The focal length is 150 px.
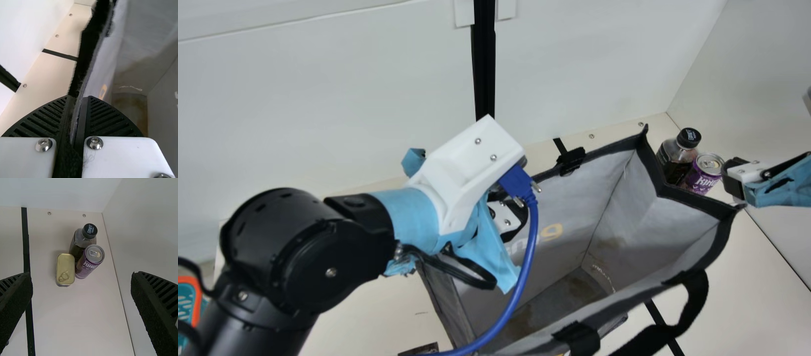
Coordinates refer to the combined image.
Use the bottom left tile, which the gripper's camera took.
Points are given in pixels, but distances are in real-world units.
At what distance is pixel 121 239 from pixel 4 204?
1.399ft

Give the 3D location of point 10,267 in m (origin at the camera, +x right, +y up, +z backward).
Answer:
(-0.241, -0.003, -0.451)

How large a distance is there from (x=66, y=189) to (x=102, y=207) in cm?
17.6

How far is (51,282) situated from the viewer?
0.472 metres

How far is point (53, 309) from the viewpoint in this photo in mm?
446

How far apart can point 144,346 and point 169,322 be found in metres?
0.450

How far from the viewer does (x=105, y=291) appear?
519mm

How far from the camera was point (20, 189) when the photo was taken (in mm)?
467

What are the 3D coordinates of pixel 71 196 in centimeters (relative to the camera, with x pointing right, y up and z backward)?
(-6.4, 25.7, -53.1)

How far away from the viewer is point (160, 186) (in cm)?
35.0

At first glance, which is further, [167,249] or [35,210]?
[35,210]

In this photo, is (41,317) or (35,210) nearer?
(41,317)

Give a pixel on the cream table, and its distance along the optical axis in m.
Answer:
(84, 326), 0.456 m

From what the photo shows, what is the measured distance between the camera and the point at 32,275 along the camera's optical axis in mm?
461

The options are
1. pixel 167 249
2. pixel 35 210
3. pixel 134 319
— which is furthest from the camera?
pixel 35 210

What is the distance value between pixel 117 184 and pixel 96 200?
98mm

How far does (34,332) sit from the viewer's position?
410 millimetres

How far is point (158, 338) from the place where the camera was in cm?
7.1
